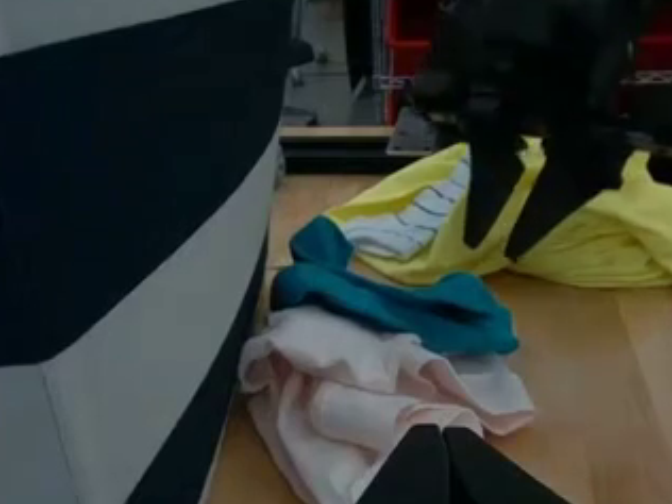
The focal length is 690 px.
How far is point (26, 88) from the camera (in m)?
0.136
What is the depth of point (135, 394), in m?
0.207
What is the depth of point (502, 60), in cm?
37.4
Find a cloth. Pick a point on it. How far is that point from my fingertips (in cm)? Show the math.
Where the fingertips would meet: at (450, 461), depth ≈ 11.0 cm
Cloth: at (454, 313), depth ≈ 40.4 cm
Ahead = object depth - fingertip depth = 40.4 - 11.0 = 29.4 cm
Right of the fingertips ≈ 3.0 cm
Down from the fingertips ≈ -3.5 cm
Distance = sqrt(ahead^2 + right^2 + down^2) = sqrt(29.4^2 + 3.0^2 + (-3.5)^2) = 29.8 cm
